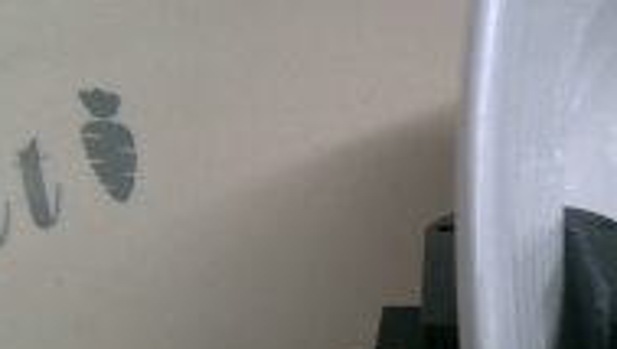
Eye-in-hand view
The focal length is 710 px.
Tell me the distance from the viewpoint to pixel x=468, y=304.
Somewhere near 7 centimetres.
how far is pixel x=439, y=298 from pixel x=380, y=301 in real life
Close to 5 centimetres.
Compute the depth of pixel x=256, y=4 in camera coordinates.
About 16 centimetres from the camera.
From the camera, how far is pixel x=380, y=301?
About 14 centimetres.
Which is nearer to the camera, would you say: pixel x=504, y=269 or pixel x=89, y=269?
Closer: pixel x=504, y=269
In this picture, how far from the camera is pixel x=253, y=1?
Pixel x=253, y=1 sits about 16 centimetres away.
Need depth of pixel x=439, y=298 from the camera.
9 centimetres.
